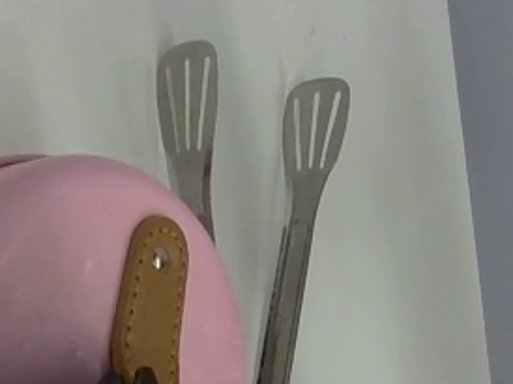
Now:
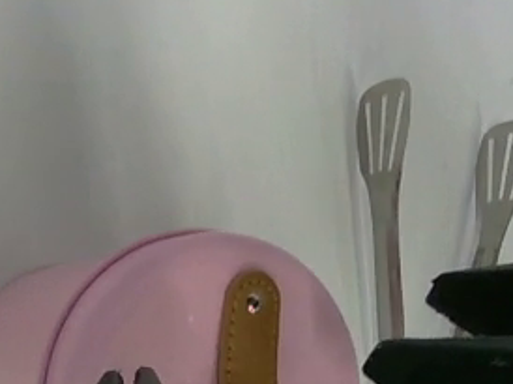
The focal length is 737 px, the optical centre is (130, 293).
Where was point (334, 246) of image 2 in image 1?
hidden
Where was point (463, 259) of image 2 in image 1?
[275, 234]
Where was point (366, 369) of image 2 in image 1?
moved
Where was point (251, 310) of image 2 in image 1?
moved
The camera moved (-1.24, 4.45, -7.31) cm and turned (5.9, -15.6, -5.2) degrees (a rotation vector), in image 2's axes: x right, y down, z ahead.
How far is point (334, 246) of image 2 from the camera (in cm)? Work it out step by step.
In image 1: hidden, so can't triangulate
Estimated depth ≈ 43.6 cm
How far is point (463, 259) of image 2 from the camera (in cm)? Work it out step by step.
In image 1: (275, 234)
Lens distortion: small
With the camera's turn undone = (275, 234) rotated by (-5.9, 15.6, 5.2) degrees = (502, 333)
Parallax in y = 333 − 259 = 74 px
Pixels from centre = 333 − 293 = 40 px
Depth = (focal length × move down − pixels from centre × move ahead) / parallax = (737 × 4.45 − 40 × (-7.31)) / 74 = (3279.65 − (-292.4)) / 74 = 3572.05 / 74 = 48.3 cm
